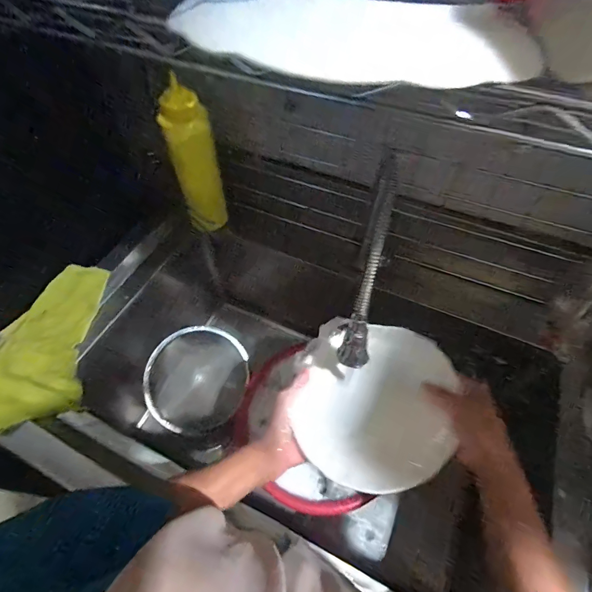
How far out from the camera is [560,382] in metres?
0.519

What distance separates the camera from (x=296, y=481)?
560mm

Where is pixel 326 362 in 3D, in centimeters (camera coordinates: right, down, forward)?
(4.4, 9.6, 49.8)

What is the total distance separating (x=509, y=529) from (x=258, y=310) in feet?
2.090

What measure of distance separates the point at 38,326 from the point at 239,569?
0.531 m

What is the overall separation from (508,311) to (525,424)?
0.559ft

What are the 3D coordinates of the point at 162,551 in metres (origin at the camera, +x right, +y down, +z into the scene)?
(-0.085, 0.163, 0.221)

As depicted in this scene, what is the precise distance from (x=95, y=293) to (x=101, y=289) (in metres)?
0.012

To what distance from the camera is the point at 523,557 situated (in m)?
0.300

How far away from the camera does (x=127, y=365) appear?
698 millimetres

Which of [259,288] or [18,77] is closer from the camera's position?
[18,77]

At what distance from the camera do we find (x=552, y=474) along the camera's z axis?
46.0cm

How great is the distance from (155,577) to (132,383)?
58.8cm

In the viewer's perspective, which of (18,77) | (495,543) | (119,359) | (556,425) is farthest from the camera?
(119,359)

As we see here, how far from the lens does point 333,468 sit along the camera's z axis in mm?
416

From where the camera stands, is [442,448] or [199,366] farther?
[199,366]

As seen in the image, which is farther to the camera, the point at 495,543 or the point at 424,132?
the point at 424,132

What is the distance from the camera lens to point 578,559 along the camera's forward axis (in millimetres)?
404

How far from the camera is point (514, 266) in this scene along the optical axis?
0.531 m

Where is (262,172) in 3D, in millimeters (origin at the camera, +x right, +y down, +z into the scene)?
(-65, -240, 672)

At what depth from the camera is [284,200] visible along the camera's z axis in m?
0.734

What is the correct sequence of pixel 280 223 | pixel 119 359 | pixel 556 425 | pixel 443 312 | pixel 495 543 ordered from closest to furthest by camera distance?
pixel 495 543
pixel 556 425
pixel 443 312
pixel 119 359
pixel 280 223

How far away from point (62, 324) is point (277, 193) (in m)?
0.464
